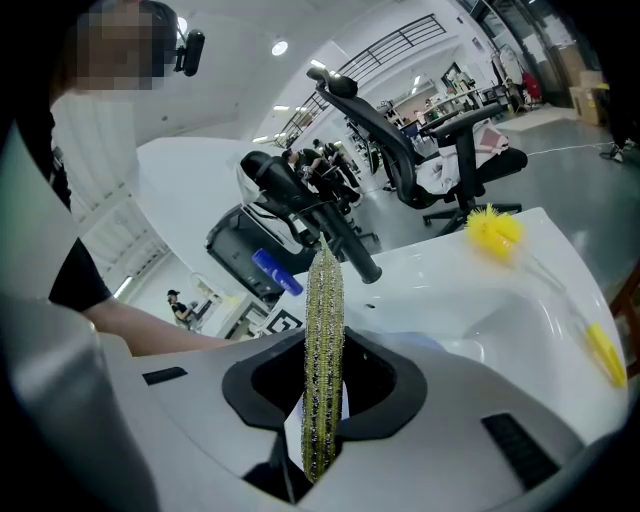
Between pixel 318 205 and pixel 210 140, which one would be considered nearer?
pixel 318 205

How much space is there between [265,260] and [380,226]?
1341 mm

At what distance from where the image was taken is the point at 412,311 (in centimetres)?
20.9

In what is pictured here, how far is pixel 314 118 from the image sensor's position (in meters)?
4.37

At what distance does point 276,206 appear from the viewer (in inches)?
44.40

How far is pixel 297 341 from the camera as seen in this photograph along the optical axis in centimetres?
7.7

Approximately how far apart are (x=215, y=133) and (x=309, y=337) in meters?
6.34

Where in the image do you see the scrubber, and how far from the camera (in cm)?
(324,330), 7.4 cm

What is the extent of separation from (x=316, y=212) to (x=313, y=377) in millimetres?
228

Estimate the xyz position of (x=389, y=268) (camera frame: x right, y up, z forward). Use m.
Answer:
(0.127, -0.028, 0.297)

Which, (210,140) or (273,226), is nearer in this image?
(273,226)

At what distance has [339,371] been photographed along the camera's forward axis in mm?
68

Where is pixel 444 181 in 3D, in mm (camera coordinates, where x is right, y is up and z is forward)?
(393, 248, 404)

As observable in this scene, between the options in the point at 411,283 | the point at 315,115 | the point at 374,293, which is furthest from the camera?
the point at 315,115

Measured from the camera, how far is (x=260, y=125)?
14.163 ft

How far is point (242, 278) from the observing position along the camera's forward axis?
1532 millimetres

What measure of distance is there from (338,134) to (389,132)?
18.496ft

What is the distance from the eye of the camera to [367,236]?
52.82 inches
